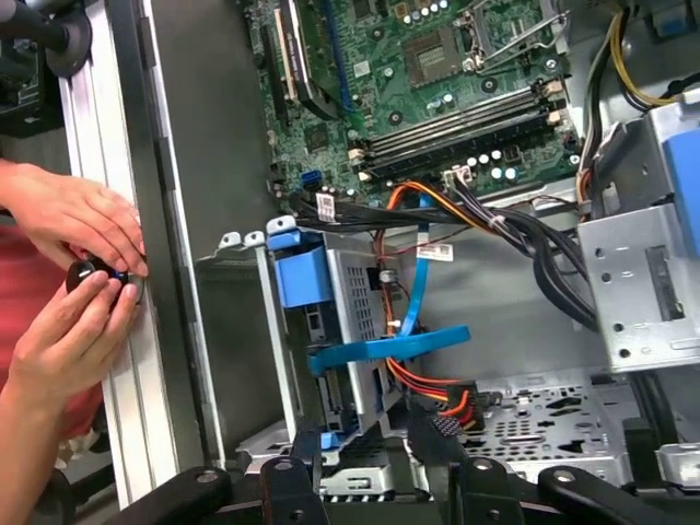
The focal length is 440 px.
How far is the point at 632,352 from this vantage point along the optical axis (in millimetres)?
167

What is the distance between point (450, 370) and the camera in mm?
355

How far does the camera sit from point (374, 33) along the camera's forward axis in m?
0.36

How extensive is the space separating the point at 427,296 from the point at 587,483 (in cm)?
25.7

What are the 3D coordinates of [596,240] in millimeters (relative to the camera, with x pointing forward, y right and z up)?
(171, 99, 11)

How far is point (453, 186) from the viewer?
310 mm

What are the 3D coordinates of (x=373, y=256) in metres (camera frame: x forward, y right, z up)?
(0.299, 0.018, 0.008)

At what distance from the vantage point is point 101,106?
1.684 ft

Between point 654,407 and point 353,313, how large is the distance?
0.472 feet

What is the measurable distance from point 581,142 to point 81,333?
1.530ft

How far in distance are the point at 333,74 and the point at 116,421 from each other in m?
0.45

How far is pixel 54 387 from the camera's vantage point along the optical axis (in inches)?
17.44

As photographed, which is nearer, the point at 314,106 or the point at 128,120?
the point at 128,120

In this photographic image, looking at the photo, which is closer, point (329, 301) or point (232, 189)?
point (329, 301)

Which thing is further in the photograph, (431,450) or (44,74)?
(44,74)

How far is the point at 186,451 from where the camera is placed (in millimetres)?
234

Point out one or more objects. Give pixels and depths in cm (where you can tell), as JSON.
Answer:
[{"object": "drive cage", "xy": [353, 301], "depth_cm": 24.9}, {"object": "blue bracket", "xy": [298, 275], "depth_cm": 22.8}, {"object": "blue cable", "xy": [383, 350]}]

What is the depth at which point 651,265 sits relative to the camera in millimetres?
165
